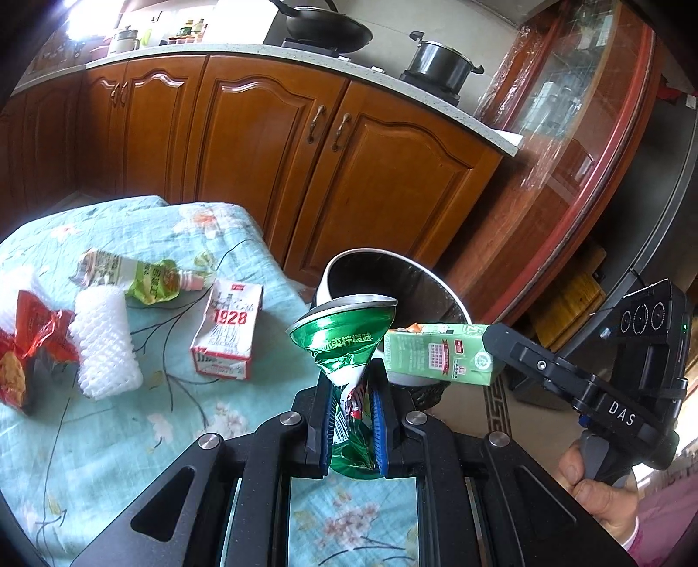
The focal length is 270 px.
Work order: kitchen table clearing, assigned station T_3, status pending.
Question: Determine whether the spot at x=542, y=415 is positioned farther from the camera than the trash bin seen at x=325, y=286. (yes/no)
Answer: yes

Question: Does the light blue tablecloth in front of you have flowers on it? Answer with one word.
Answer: Yes

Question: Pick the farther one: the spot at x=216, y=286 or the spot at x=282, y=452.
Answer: The spot at x=216, y=286 is the farther one.

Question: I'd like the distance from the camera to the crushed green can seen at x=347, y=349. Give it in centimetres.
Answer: It's 9.8 cm away.

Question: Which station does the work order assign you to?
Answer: T_3

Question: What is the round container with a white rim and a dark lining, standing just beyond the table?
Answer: It is a trash bin.

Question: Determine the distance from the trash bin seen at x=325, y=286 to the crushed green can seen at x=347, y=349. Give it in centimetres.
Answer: Roughly 19.1 cm.

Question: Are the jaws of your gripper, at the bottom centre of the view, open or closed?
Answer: Closed on an object

